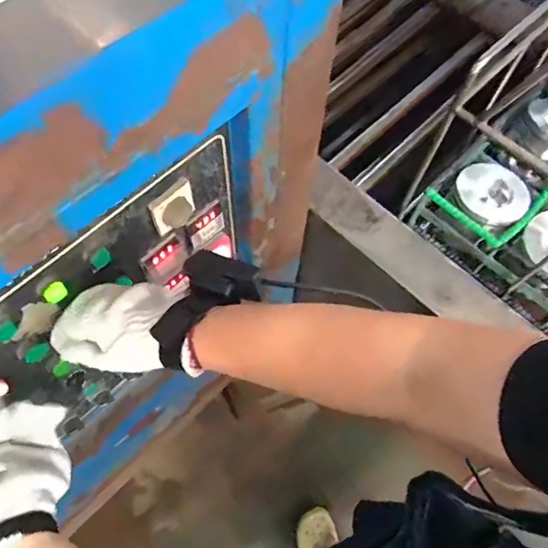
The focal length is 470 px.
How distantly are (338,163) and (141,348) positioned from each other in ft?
2.11

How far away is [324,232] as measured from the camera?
30.64 inches

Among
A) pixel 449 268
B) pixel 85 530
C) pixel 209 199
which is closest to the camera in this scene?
pixel 209 199

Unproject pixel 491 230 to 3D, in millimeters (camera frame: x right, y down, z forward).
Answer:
(319, -63, 700)

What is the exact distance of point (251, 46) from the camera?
0.39 m

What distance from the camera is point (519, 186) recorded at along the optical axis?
0.74m

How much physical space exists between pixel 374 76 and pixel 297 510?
1085 mm

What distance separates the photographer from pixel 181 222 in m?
0.49

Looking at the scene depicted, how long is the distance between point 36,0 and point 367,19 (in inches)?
26.74

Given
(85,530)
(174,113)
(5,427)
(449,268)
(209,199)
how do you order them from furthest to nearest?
(85,530) > (449,268) > (209,199) > (5,427) > (174,113)

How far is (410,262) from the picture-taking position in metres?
0.72

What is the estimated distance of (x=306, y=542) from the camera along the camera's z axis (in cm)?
116.4

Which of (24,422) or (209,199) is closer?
(24,422)

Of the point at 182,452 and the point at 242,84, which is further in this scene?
the point at 182,452

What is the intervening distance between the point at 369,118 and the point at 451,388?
99.6cm

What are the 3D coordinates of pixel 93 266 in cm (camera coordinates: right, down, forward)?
(-16.8, -0.6, 43.6)

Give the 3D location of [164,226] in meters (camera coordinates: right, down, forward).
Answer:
(-0.111, -0.047, 0.480)

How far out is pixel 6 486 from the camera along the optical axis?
38.6 cm

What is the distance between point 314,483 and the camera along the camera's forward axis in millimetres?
1211

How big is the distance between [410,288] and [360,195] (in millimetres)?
184

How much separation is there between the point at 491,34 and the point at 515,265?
581mm

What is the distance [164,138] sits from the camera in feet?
1.24

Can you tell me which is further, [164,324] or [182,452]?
[182,452]
